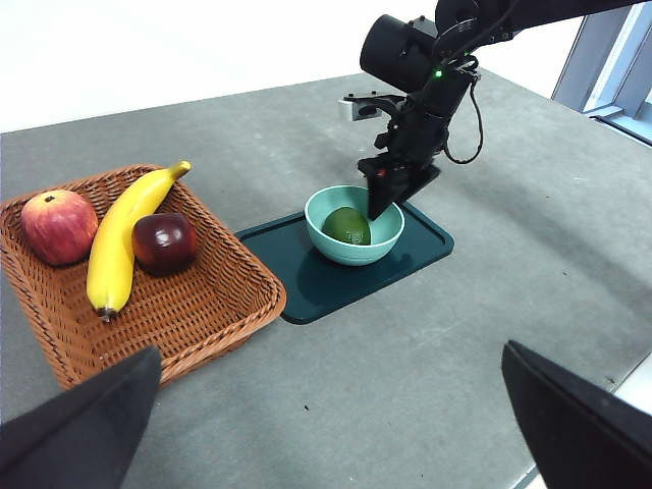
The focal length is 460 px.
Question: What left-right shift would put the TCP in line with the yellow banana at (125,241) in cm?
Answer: left 21.9

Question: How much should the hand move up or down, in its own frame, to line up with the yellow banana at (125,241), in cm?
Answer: down 9.7

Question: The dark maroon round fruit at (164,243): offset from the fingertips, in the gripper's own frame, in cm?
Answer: left 17.4, down 9.4 and forward 33.9

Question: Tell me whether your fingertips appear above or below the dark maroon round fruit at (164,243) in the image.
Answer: below

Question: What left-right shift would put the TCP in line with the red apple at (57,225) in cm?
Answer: left 27.7

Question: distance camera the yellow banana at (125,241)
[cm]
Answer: 48.8

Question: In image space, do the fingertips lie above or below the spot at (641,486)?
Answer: above

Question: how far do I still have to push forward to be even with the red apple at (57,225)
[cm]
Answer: 33.7

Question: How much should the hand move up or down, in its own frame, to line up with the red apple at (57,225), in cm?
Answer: down 7.4

